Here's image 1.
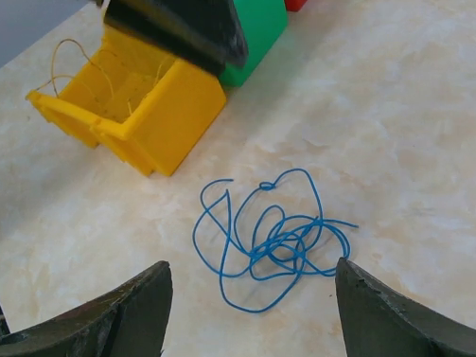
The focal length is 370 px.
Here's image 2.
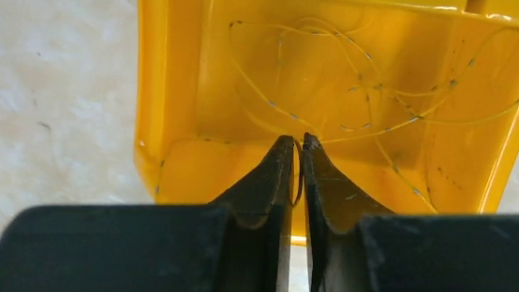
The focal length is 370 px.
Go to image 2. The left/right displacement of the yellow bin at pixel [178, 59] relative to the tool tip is 62 millimetres left.
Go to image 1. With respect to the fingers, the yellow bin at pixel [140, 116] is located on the left.
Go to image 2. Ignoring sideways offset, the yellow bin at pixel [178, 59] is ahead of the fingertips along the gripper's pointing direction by 54 millimetres.
